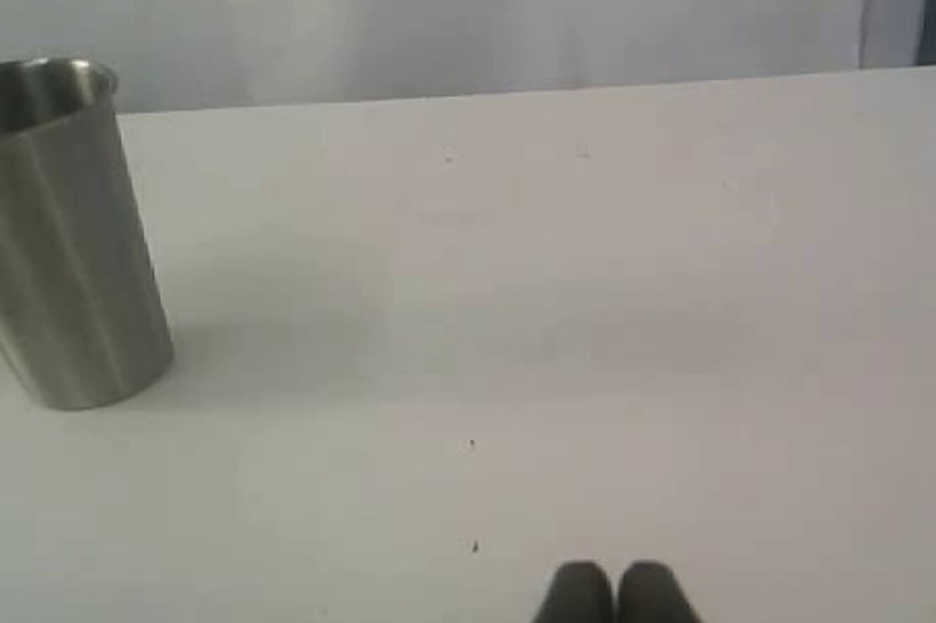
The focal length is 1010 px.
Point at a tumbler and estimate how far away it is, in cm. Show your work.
Position in the image: (46, 235)
Opposite edges: (3, 63), (78, 411)
Span in pixels = √((78 - 3)² + (411 - 63)²) = 356 px
True span ≈ 14.6 cm
Depth = focal length × true span / span in pixels = 1010 × 14.6 / 356 = 41.4 cm
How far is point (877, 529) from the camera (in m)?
0.360
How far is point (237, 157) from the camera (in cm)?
66.1
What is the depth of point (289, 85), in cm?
79.5
